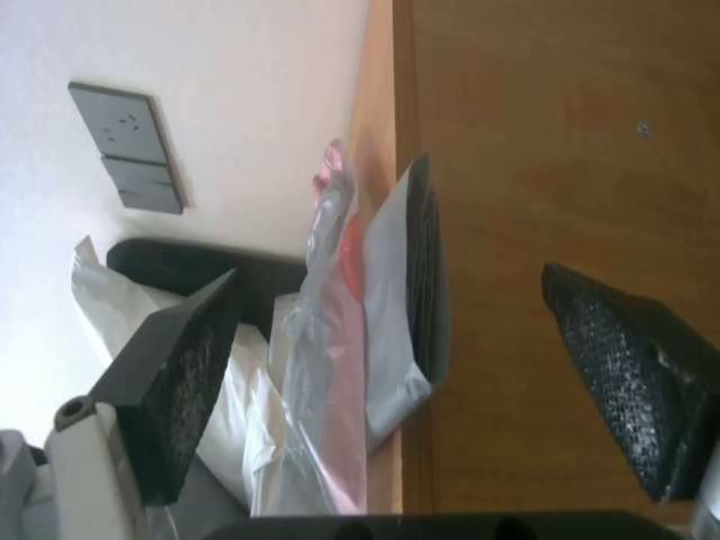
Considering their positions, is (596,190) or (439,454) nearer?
(439,454)

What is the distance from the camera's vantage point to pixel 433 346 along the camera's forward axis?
0.109m

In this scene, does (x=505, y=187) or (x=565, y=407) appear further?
(x=505, y=187)

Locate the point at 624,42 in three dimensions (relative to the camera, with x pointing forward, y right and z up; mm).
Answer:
(248, 182, 118)

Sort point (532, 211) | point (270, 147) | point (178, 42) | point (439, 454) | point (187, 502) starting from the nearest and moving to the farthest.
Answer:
point (439, 454), point (532, 211), point (178, 42), point (270, 147), point (187, 502)

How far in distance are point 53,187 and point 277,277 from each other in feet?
1.141

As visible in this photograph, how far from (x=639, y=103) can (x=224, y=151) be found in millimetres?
436

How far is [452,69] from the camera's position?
0.678 feet

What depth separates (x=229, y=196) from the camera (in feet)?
1.773

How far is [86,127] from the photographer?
0.457 meters

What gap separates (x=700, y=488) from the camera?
74 mm

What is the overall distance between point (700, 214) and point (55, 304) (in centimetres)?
107.3

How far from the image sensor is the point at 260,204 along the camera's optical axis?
55.3 cm

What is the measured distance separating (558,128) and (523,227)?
6.3 cm

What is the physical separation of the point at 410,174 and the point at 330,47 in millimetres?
289

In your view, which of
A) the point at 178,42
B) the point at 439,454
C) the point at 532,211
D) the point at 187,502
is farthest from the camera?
the point at 187,502

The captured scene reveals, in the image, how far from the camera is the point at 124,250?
2.074ft

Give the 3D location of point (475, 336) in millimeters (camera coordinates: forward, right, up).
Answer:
(151, 48, -21)

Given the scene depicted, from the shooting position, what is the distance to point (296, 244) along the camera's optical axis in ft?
2.065

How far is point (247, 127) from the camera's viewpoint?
1.469 feet

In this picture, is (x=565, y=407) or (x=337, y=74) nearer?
(x=565, y=407)

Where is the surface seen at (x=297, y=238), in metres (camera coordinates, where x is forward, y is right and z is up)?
(0.618, -0.107, 0.039)

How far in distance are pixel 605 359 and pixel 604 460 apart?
0.069m
